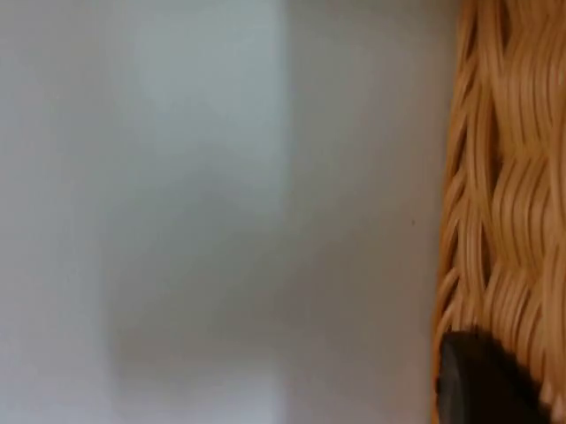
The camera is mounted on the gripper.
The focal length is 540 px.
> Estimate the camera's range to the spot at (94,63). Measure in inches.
Looks like 4.2 in.
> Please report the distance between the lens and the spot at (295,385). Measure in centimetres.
Roughly 13.6 cm.
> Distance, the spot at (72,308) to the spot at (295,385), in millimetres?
I get 57 mm.
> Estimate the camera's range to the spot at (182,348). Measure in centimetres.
It's about 12.3 cm away.
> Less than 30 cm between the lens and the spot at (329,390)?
yep
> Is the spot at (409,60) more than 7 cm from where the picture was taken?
yep
